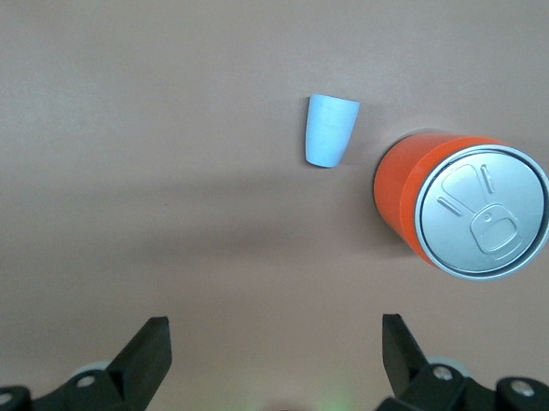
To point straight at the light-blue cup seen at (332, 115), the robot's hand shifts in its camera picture up.
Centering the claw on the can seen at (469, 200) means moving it 211 mm right and 16 mm up.
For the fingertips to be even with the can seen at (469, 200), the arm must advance 259 mm.
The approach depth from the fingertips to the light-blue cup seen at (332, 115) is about 398 mm.
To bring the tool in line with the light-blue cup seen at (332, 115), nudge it right.
